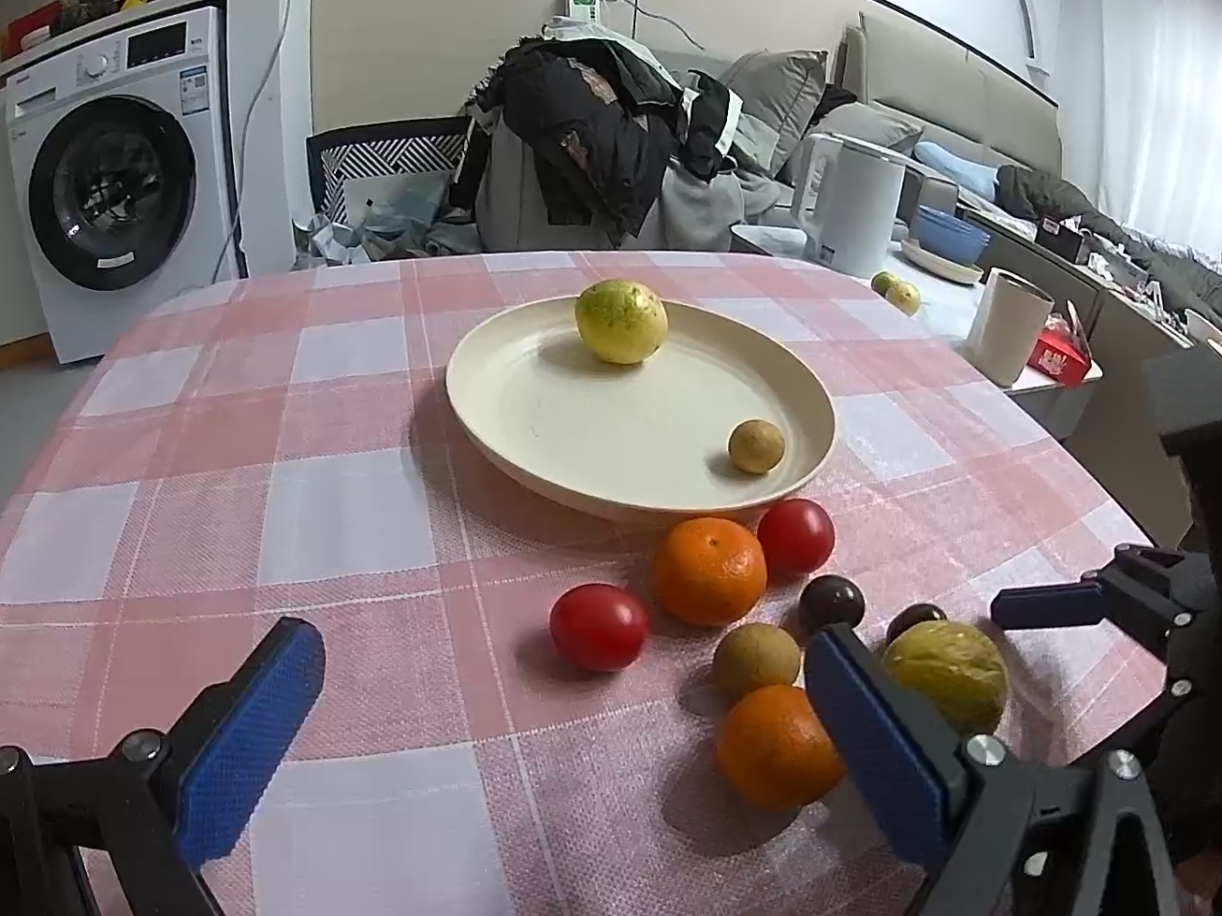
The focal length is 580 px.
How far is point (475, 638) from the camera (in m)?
0.19
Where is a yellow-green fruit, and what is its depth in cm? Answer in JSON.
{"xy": [621, 322], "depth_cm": 31.5}
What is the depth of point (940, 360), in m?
0.41
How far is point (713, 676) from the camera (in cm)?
18.4
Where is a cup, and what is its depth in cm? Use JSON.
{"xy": [1010, 329], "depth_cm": 54.6}
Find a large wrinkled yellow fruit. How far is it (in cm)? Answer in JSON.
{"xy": [949, 676], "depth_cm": 13.2}
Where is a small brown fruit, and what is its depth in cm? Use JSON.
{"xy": [757, 446], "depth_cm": 25.3}
